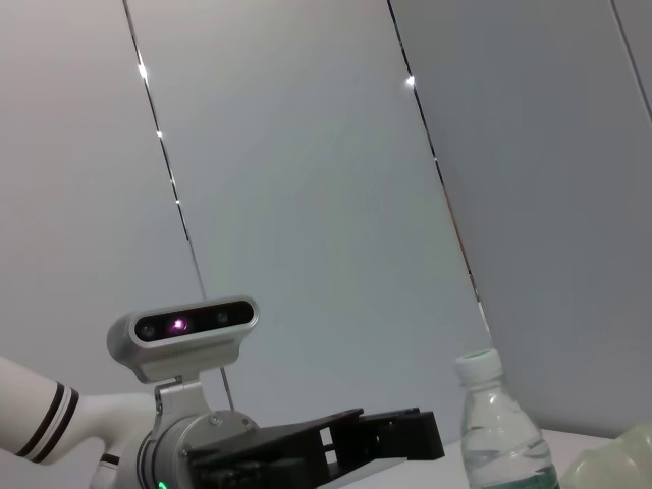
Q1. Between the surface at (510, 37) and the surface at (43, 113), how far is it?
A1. 60 centimeters

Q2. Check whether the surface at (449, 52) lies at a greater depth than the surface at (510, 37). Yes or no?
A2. Yes

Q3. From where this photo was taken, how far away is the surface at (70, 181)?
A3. 81 centimeters

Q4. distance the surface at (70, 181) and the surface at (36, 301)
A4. 16 centimeters

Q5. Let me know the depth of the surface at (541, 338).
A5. 84 centimeters

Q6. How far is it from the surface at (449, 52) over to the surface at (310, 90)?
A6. 21 centimeters

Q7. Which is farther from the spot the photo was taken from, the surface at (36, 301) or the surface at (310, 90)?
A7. The surface at (310, 90)

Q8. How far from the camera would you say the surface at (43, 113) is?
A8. 82 centimeters

